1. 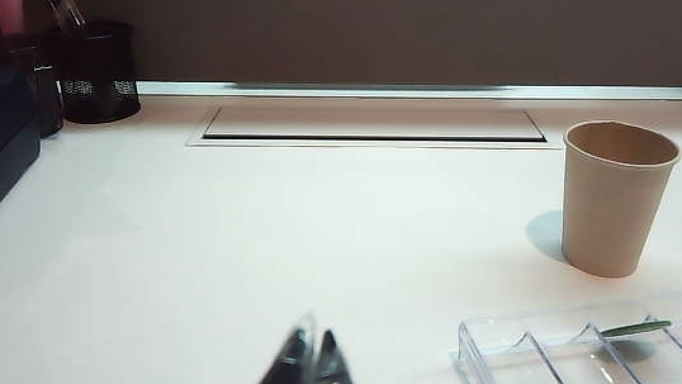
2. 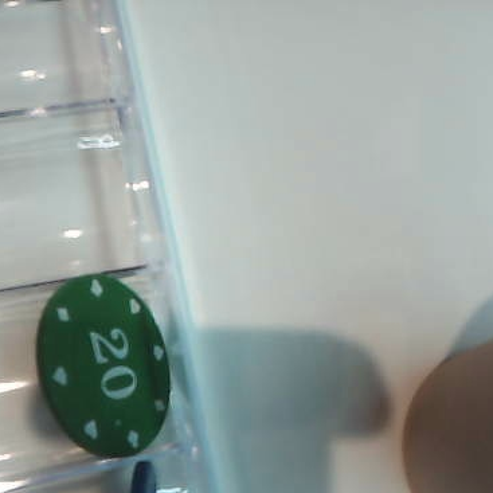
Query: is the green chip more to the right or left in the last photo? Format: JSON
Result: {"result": "left"}
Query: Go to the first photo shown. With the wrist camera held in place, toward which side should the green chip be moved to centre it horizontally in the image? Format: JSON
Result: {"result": "left"}
